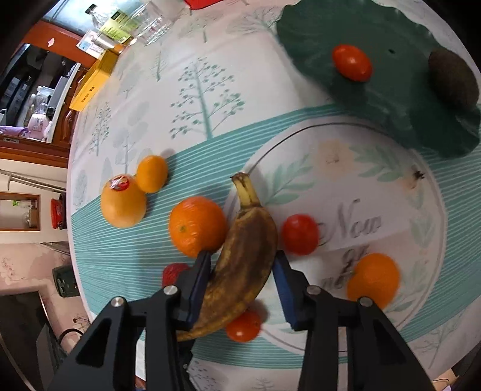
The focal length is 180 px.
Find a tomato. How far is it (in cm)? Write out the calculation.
Location: (299, 232)
Edges: (300, 213), (300, 255)
Span in pixels = 255 - 213 = 42 px
Actual span ≈ 2.7 cm
Distance = focal length * actual span / span in pixels = 180 * 2.7 / 42 = 11.6 cm
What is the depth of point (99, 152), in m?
0.240
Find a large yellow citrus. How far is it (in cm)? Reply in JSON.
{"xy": [122, 200], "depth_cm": 14.5}
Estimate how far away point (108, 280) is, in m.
0.218
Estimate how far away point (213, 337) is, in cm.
15.1
